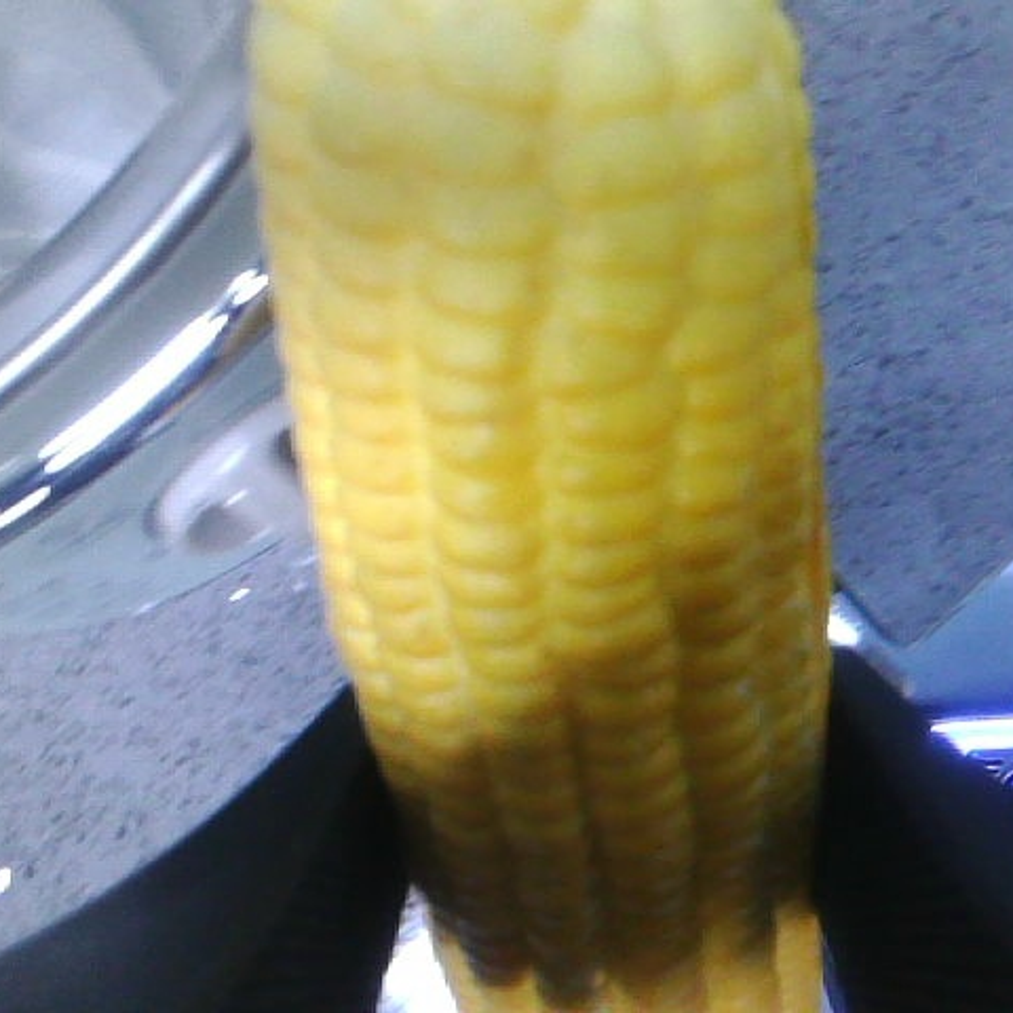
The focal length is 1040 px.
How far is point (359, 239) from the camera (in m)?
0.071
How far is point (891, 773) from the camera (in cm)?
8.9
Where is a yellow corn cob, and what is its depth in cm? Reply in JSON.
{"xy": [537, 205], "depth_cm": 6.9}
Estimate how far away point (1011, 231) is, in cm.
26.6
